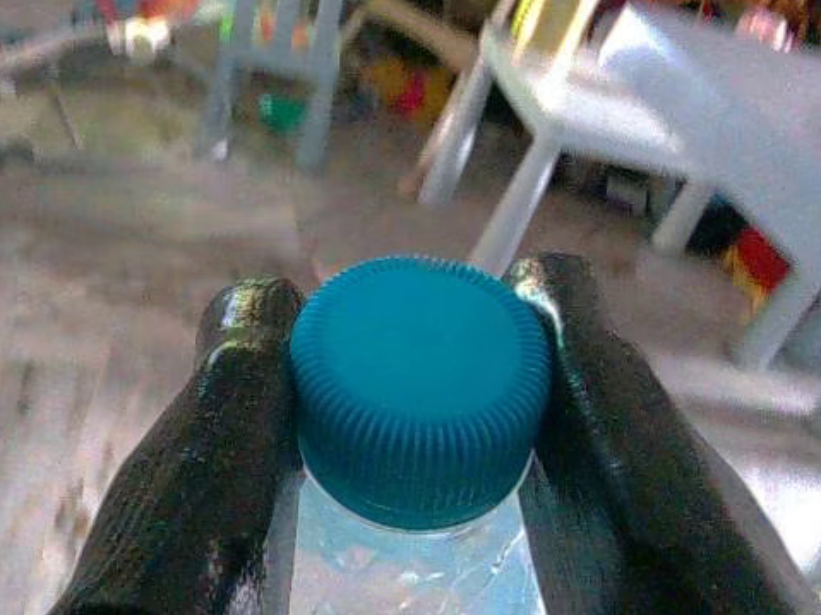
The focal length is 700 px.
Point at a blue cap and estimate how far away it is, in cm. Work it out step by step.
Position in the image: (420, 358)
Opposite edges: (419, 259), (419, 528)
Span in the image = 528 − 259 = 269 px
Physical span ≈ 3.2 cm
Depth = focal length × physical span / span in the image = 700 × 3.2 / 269 = 8.3 cm
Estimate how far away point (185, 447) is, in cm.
6.4
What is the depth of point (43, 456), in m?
0.93
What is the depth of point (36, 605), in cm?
78.5
